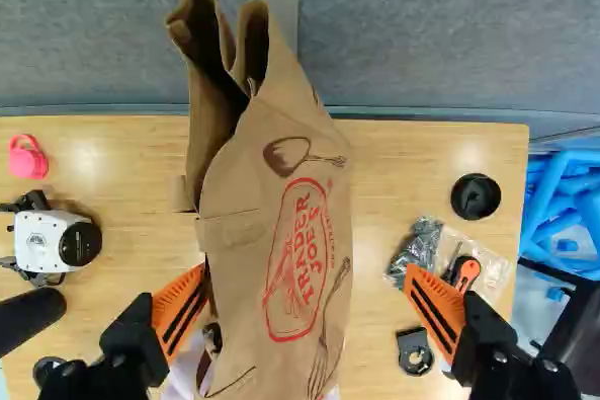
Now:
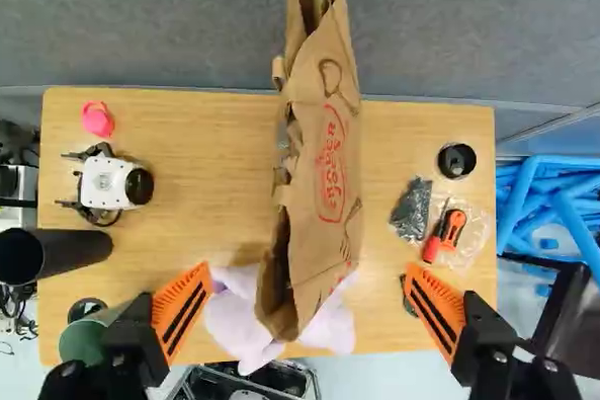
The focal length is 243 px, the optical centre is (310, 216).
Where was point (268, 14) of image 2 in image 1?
hidden
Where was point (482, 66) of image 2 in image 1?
[522, 80]
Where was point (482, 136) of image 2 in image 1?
[511, 162]
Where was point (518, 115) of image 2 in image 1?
[557, 122]
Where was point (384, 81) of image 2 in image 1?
[388, 95]
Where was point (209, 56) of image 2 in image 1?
[147, 76]
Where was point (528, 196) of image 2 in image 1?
[553, 198]
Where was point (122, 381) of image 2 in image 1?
on the gripper
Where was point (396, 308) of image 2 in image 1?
[390, 365]
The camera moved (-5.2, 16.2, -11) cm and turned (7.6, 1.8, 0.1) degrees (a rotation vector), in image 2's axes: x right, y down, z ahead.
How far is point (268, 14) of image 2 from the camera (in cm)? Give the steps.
Match in image 1: hidden, so can't triangulate
Estimated depth ≈ 38.5 cm
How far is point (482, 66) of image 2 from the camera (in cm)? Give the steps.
Match in image 1: (522, 80)
Lens distortion: too large to triangulate
Estimated depth ≈ 50.9 cm
